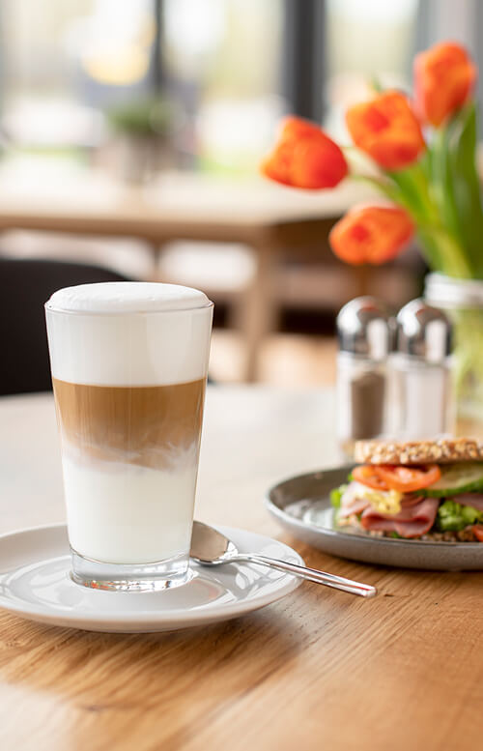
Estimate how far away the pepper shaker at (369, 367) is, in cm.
130.8
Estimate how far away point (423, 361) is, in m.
1.30
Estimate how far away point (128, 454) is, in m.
0.87
